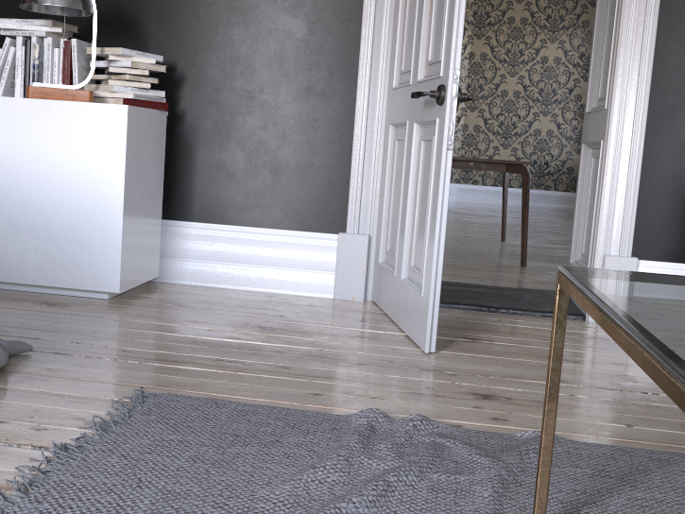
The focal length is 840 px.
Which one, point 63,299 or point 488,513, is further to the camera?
point 63,299

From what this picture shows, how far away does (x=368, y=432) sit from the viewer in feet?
7.38

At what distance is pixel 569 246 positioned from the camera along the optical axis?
790 centimetres

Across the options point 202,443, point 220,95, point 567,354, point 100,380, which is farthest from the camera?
point 220,95

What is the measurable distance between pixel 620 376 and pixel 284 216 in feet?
6.10

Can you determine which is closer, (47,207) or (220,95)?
(47,207)

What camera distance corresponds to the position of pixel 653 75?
4.01 metres

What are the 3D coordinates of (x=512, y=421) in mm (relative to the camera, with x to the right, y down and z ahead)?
(500, 484, 2495)

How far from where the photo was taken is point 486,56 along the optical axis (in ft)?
42.1

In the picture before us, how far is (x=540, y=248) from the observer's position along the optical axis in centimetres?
745

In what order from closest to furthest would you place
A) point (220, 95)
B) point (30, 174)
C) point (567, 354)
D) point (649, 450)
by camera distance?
point (649, 450) < point (567, 354) < point (30, 174) < point (220, 95)

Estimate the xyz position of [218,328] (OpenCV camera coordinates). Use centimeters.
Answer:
(-50, 29, 340)

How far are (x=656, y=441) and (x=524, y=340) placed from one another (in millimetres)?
1217

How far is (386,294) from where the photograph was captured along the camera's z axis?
3.94 meters

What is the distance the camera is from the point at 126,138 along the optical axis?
3.65 metres

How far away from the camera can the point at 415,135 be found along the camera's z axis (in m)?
3.58

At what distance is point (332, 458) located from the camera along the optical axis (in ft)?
6.64

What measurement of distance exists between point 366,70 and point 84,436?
8.44 ft

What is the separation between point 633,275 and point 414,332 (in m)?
1.85

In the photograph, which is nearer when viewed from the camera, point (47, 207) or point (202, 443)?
point (202, 443)

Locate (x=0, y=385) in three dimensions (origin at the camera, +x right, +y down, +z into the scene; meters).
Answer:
(-1.01, 0.38, 2.45)

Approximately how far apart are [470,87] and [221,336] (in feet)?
34.1

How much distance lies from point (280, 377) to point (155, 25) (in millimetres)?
2282
